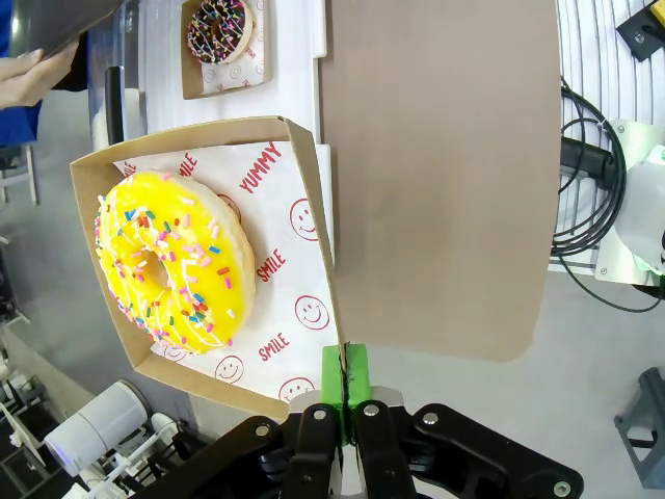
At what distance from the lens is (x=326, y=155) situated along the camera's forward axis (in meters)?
0.41

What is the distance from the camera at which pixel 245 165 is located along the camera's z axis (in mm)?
150

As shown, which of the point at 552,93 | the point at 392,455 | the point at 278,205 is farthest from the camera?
the point at 552,93

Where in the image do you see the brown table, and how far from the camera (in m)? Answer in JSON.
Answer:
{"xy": [437, 188], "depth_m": 0.399}

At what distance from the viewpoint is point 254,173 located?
149 mm

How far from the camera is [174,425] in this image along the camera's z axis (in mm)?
2432

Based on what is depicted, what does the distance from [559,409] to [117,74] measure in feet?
5.72

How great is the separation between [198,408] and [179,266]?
2505mm

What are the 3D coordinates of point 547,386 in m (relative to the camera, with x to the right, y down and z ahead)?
(0.873, 0.535, 1.284)

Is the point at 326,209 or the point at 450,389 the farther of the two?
the point at 450,389

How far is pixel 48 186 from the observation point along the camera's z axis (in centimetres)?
231.2

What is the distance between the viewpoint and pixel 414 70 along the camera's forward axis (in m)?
0.36

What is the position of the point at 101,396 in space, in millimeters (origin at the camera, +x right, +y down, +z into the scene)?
(-1790, 1111, 2400)

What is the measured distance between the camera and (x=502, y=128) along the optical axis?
352 mm

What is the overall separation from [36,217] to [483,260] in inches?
136.65

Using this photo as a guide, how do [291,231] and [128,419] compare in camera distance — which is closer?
[291,231]

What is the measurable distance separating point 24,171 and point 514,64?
3.59 meters

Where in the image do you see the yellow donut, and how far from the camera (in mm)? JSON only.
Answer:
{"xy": [175, 261], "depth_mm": 145}

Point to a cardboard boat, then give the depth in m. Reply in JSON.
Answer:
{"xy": [304, 171], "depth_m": 0.124}

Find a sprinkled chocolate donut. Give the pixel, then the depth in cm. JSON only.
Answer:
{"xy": [218, 28], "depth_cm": 38.8}

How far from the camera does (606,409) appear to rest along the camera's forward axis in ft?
3.94
